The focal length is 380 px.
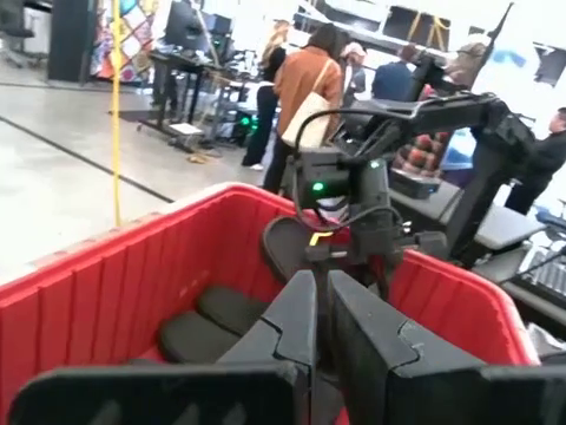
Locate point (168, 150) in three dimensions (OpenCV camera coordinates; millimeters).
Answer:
(-1253, -674, 4178)

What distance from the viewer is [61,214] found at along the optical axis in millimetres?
2438

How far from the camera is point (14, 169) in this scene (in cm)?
280.8

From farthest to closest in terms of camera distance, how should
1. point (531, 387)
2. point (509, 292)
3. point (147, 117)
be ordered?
point (147, 117), point (509, 292), point (531, 387)

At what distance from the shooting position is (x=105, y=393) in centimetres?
3.5

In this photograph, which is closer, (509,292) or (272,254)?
(272,254)

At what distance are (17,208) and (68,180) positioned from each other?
0.59 meters

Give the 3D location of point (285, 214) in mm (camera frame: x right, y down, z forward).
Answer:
(5, 3, 585)

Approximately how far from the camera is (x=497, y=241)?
1.02m

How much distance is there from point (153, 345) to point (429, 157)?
938 mm

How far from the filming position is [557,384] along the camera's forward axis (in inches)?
1.39

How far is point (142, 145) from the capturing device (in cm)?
405.7

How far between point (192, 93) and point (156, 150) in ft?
3.40

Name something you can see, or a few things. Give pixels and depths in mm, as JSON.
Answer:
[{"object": "bin", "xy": [224, 236], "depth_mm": 597}]

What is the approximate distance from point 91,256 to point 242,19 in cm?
503.0

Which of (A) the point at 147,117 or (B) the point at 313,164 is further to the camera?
(A) the point at 147,117

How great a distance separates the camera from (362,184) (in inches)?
19.08

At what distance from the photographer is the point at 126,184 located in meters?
3.12
